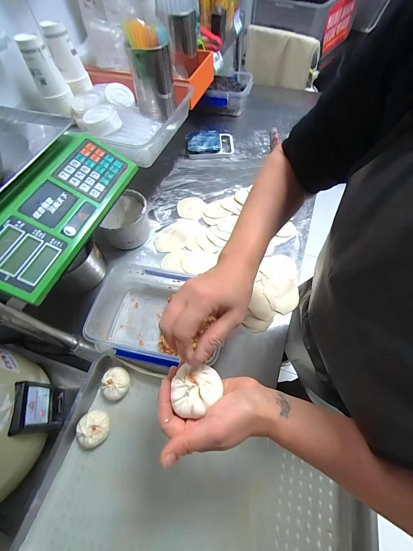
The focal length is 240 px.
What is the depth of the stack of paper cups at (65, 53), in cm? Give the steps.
Opposite edges: (47, 20), (83, 92)
Actual size ≈ 20.1 cm
Size in the image = sqrt((83 - 47)^2 + (92 - 20)^2) = 80 px
Distance from the camera = focal length * actual size / size in the image = 240 * 20.1 / 80 = 60.3 cm
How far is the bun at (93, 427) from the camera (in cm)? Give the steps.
Opposite edges: (92, 410), (92, 449)
Actual size ≈ 8.1 cm
Size in the image = 449 - 410 = 39 px
Distance from the camera = focal length * actual size / size in the image = 240 * 8.1 / 39 = 49.8 cm
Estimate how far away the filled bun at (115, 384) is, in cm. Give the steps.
Opposite edges: (115, 366), (115, 402)
Actual size ≈ 7.9 cm
Size in the image = 402 - 366 = 36 px
Distance from the camera = focal length * actual size / size in the image = 240 * 7.9 / 36 = 52.7 cm
